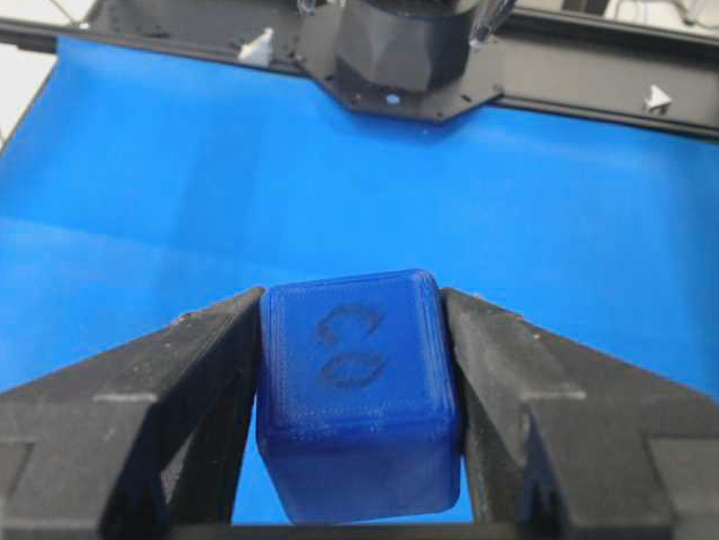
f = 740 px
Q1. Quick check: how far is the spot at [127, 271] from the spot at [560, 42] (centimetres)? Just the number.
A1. 53.3

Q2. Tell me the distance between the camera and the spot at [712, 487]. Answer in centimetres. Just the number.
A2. 7.8

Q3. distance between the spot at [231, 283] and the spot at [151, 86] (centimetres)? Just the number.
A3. 23.3

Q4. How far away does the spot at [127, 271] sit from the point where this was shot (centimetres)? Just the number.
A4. 53.1

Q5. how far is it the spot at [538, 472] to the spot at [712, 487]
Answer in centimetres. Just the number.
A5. 2.1

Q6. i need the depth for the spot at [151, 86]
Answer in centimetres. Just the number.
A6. 66.3

